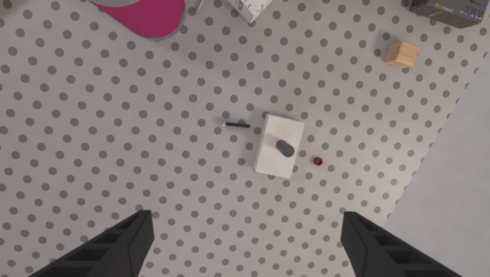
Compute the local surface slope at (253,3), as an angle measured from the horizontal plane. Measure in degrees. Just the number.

0

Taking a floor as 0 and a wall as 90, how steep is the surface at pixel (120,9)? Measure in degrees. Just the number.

90

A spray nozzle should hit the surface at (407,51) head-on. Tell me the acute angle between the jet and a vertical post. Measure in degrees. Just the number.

0

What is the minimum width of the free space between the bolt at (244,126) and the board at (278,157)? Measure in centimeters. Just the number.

1.6

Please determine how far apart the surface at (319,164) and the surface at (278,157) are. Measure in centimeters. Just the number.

5.7

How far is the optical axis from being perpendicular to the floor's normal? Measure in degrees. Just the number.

79

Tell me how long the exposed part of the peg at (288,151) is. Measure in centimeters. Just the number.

3.4

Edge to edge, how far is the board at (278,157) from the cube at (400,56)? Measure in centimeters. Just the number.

12.3

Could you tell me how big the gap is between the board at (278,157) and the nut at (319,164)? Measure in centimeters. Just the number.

2.8

